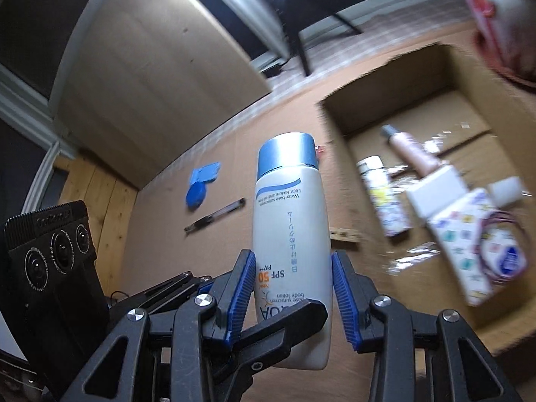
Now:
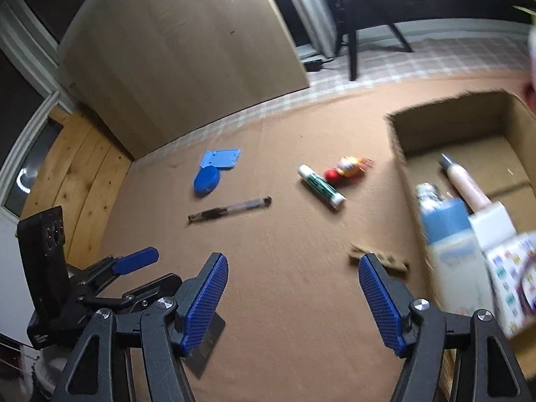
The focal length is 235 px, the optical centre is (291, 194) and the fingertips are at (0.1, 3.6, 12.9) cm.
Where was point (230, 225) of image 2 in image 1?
[216, 230]
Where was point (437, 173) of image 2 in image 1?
[384, 145]
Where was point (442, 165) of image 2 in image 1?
[385, 136]
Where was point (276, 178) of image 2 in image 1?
[249, 181]
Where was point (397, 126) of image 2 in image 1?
[331, 109]
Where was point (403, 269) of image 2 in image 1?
[355, 241]
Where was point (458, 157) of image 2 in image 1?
[405, 124]
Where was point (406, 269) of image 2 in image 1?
[359, 240]
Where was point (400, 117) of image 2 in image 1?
[330, 100]
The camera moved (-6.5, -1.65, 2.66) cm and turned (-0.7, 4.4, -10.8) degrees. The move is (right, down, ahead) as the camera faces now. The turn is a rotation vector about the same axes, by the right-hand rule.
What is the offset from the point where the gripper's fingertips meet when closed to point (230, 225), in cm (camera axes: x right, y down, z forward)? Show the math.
Match in image 1: (216, 230)
Lens distortion: small
Corrected for the turn = (216, 230) rotated by (0.7, -4.4, 10.8) degrees = (190, 211)
Shift in x = 190 − 230 = -40 px
Pixels from centre = 190 − 291 = -101 px
Depth = (focal length × move right − pixels from centre × move ahead) ÷ shift = (235 × (-6.5) − (-101) × 2.66) ÷ (-40) = (-1527.5 − (-268.66)) ÷ (-40) = -1258.84 ÷ (-40) = 31.5 cm
Right of the camera ≈ -8.5 cm
Down from the camera ≈ 4.3 cm
Offset = (right, down, depth) − fingertips = (-8.5, 4.3, 31.5) − (0.1, 3.6, 12.9) = (-8.6, 0.7, 18.6) cm
If I closed now, would that point be between the fingertips? no
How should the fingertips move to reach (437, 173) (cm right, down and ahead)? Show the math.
Match in image 1: (384, 145)
Lens distortion: too large to triangulate
Estimated depth ≈ 21.8 cm
Right of the camera ≈ 15.8 cm
Down from the camera ≈ -2.3 cm
Offset = (right, down, depth) − fingertips = (15.8, -2.3, 21.8) − (0.1, 3.6, 12.9) = (15.7, -5.9, 8.9) cm
If I closed now, would that point be between the fingertips? no
